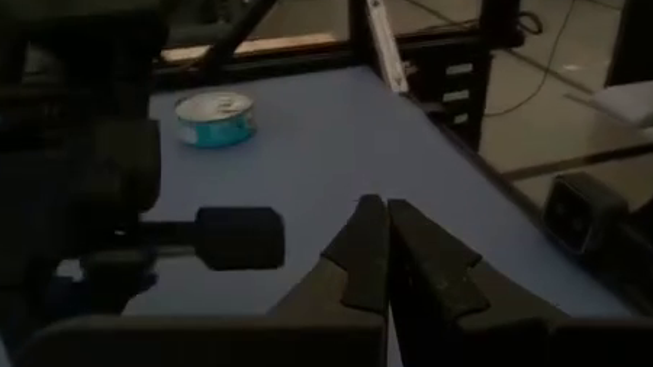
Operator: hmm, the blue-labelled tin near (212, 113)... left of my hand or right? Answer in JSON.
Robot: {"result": "left"}
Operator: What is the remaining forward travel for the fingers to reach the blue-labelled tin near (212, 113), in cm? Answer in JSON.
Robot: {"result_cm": 37.5}
